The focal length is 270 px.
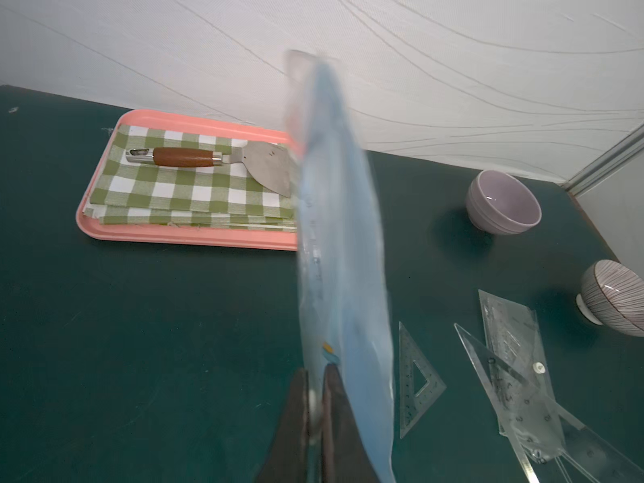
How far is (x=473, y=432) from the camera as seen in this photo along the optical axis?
313 millimetres

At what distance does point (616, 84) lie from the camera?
483 mm

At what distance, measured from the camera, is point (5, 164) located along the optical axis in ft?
1.03

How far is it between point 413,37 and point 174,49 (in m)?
0.34

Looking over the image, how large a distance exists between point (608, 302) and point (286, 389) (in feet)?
1.51

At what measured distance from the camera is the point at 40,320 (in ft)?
0.82

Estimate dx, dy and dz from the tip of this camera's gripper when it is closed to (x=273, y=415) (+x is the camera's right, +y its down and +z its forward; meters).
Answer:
(-0.045, 0.112, 0.172)

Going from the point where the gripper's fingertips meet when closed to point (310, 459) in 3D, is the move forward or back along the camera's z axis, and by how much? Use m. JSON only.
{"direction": "back", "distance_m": 0.026}

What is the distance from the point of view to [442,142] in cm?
54.1

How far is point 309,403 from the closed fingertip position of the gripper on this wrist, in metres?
0.009

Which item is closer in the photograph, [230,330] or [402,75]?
[230,330]

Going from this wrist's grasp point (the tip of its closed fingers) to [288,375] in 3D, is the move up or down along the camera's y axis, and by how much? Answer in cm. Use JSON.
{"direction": "down", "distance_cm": 8.5}

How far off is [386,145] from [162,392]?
0.50 metres

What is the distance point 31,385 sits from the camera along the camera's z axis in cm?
22.8

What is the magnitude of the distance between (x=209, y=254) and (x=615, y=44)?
67.4 cm

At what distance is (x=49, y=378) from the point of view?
9.22 inches

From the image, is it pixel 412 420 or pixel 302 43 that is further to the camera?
pixel 302 43

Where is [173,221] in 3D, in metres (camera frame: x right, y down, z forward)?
(-0.185, -0.024, 0.328)

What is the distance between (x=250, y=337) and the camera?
0.30 meters

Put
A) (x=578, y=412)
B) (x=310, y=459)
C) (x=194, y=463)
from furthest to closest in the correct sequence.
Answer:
(x=578, y=412), (x=194, y=463), (x=310, y=459)

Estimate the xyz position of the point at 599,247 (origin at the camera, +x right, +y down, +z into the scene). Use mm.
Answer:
(549, 11, 558)

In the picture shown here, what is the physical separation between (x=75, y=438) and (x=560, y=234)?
761 mm

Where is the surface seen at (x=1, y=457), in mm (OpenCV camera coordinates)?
(-250, 157, 204)

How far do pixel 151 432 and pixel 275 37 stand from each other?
1.490 feet

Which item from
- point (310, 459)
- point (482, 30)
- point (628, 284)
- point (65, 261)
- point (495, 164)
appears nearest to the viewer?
point (310, 459)

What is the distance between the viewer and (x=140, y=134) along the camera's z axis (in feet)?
1.24

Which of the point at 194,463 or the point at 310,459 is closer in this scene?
the point at 310,459
